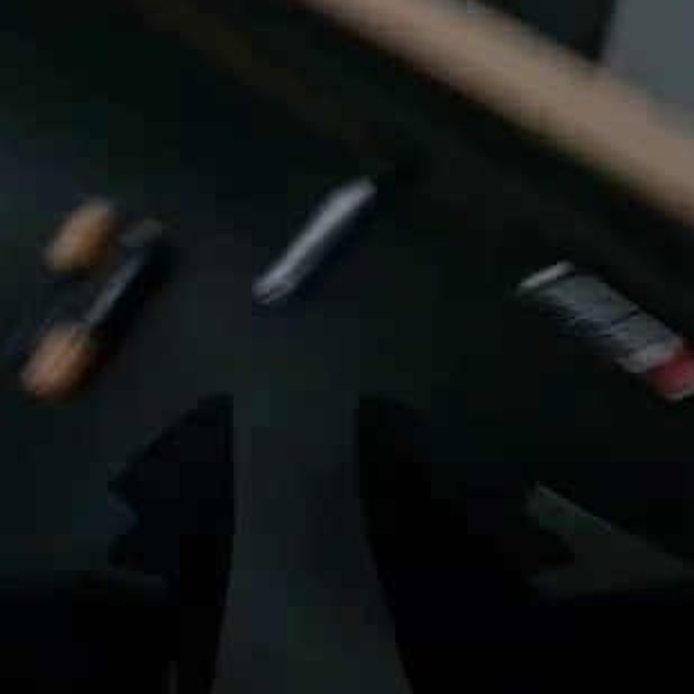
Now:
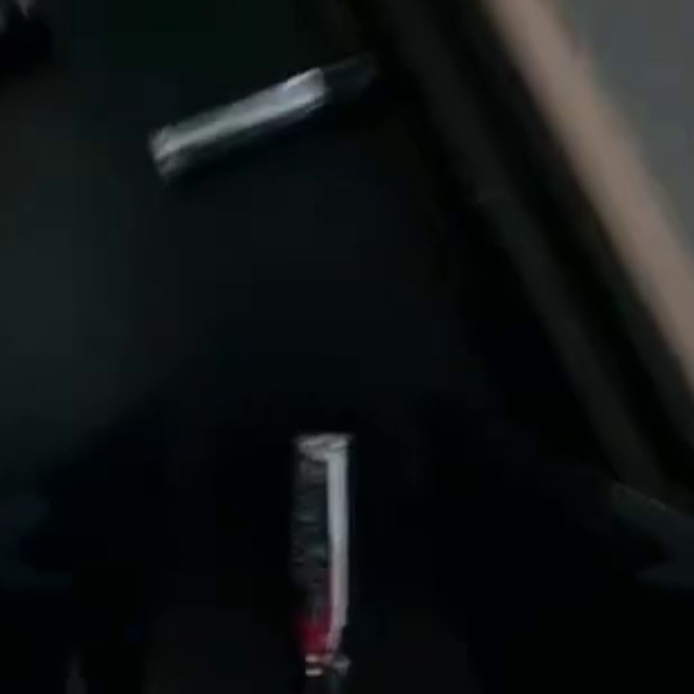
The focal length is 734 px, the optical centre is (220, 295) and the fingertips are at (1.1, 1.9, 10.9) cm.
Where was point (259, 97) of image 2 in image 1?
[316, 217]
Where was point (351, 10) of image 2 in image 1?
[353, 126]
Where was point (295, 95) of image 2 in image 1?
[341, 203]
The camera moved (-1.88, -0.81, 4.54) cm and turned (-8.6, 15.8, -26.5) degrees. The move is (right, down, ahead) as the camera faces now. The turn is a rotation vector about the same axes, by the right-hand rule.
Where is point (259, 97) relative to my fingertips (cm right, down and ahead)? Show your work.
In image 1: (316, 217)
Lens distortion: small
With the camera's turn undone = (316, 217) rotated by (8.6, -15.8, 26.5) degrees = (170, 113)
Disparity in x = 170 - 259 = -89 px
Pixels from centre = 170 - 220 = -50 px
Depth = (focal length × move right - pixels from centre × move ahead) / disparity = (734 × (-1.88) - (-50) × 4.54) / (-89) = (-1379.92 - (-227)) / (-89) = -1152.92 / (-89) = 13.0 cm
Right of the camera = (x - centre x) × depth / focal length = (259 - 220) × 13.0 / 734 = 0.7 cm
Down from the camera = (y - centre y) × depth / focal length = (97 - 295) × 13.0 / 734 = -3.5 cm
From the fingertips = (right, down, depth) - fingertips = (0.7, -3.5, 13.0) - (1.1, 1.9, 10.9) = (-0.4, -5.4, 2.1) cm
Between the fingers? no
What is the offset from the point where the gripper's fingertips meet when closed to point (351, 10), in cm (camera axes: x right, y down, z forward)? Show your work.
In image 1: (353, 126)
Lens distortion: small
With the camera's turn undone = (353, 126) rotated by (8.6, -15.8, 26.5) degrees = (245, 48)
Disparity in x = 245 - 351 = -106 px
Pixels from centre = 245 - 220 = 25 px
Depth = (focal length × move right - pixels from centre × move ahead) / disparity = (734 × (-1.88) - 25 × 4.54) / (-106) = (-1379.92 - 113.5) / (-106) = -1493.42 / (-106) = 14.1 cm
Right of the camera = (x - centre x) × depth / focal length = (351 - 220) × 14.1 / 734 = 2.5 cm
Down from the camera = (y - centre y) × depth / focal length = (10 - 295) × 14.1 / 734 = -5.5 cm
From the fingertips = (right, down, depth) - fingertips = (2.5, -5.5, 14.1) - (1.1, 1.9, 10.9) = (1.4, -7.4, 3.2) cm
Between the fingers? no
